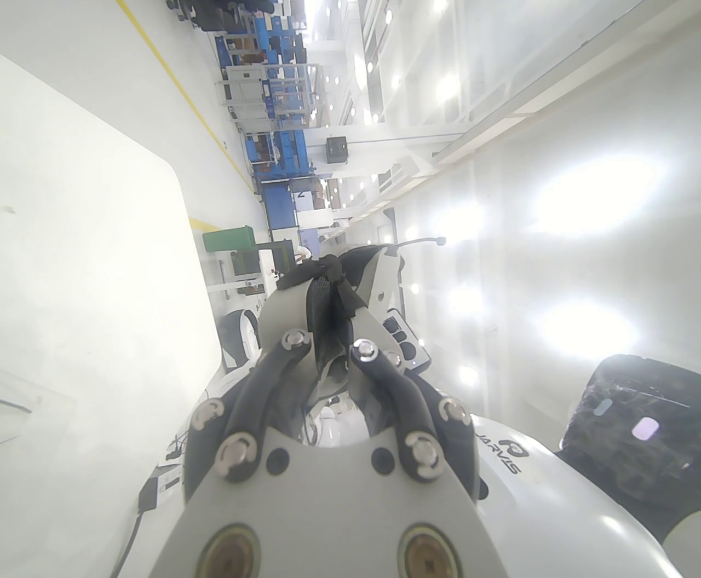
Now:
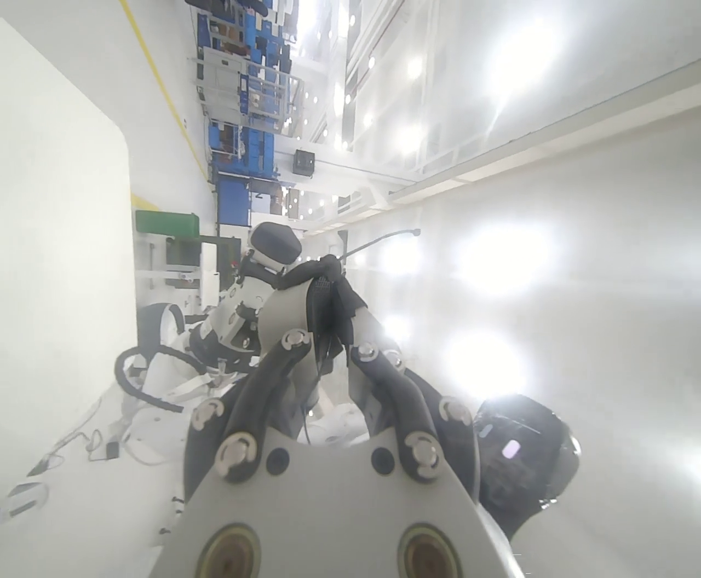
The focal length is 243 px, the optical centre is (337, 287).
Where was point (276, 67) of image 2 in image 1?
[292, 61]
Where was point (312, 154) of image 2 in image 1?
[343, 138]
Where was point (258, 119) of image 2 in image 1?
[286, 120]
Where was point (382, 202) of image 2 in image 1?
[426, 168]
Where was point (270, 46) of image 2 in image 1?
[283, 42]
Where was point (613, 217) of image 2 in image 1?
out of view
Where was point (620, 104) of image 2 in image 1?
out of view
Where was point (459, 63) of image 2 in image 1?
out of view
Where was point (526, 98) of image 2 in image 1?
out of view
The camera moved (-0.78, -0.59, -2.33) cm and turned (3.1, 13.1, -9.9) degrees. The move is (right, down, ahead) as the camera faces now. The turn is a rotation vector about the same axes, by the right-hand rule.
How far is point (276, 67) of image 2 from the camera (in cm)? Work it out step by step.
Same point in image 1: (292, 61)
Lens distortion: small
Corrected for the turn = (292, 61) rotated by (-3.1, -13.1, 9.9) degrees = (275, 65)
Disparity in y = 65 - 67 = -2 px, too small to triangulate
Depth by eye ≈ 479.0 cm
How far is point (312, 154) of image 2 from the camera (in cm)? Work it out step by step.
Same point in image 1: (343, 138)
Lens distortion: small
Corrected for the turn = (343, 138) rotated by (-3.1, -13.1, 9.9) degrees = (312, 153)
Disparity in y = 153 - 154 = -1 px, too small to triangulate
Depth by eye ≈ 427.3 cm
